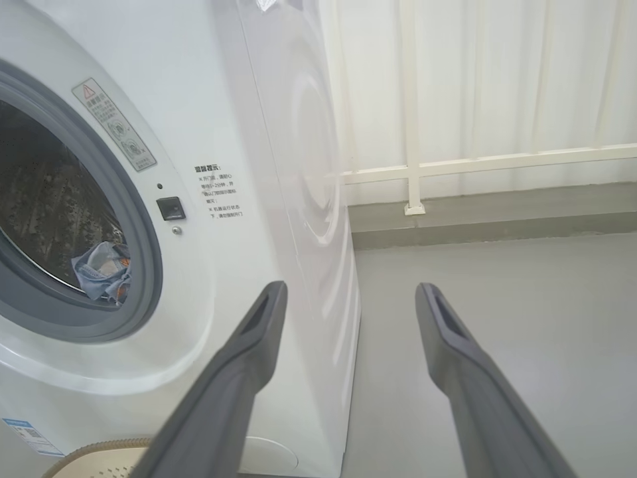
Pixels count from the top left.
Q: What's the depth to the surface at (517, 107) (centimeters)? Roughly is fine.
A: 109 cm
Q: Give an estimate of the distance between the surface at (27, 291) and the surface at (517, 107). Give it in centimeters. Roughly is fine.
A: 135 cm
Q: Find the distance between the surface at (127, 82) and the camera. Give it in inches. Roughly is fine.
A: 10 in
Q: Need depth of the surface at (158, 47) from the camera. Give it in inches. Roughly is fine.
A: 10 in
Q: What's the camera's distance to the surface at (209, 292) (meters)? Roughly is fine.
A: 0.35 m
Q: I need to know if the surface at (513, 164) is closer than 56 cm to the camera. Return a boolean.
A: false
